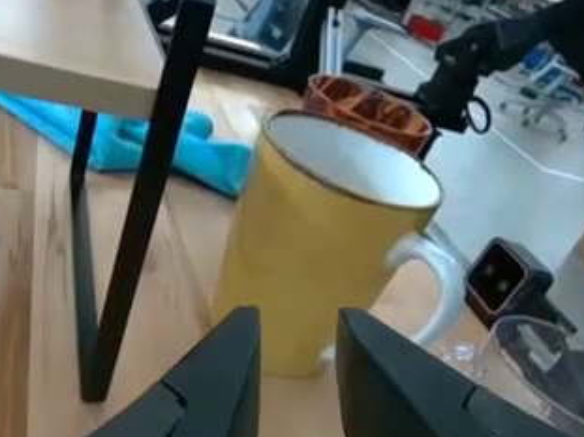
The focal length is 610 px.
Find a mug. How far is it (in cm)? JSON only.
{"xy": [333, 246], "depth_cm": 27.8}
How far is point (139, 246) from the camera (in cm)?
22.4
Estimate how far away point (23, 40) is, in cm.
20.0
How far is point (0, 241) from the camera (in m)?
0.34
